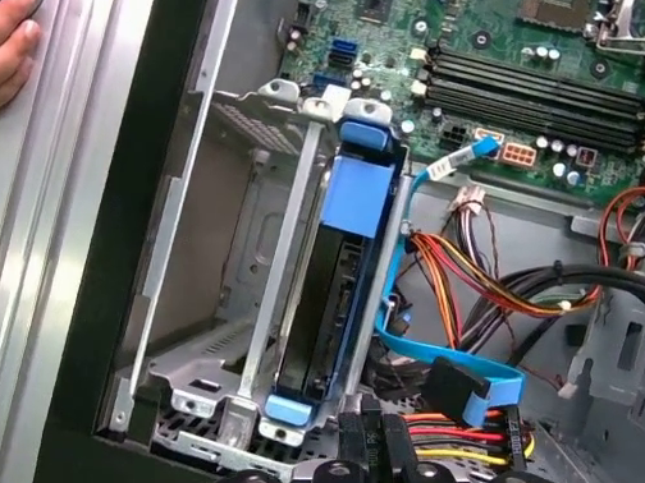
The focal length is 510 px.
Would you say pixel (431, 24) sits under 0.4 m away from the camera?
Yes.

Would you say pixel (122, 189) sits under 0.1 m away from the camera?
No.

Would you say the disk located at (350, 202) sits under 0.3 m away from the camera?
Yes.

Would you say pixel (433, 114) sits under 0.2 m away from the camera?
No.

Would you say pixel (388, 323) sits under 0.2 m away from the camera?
No.

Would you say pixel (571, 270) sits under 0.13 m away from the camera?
No.

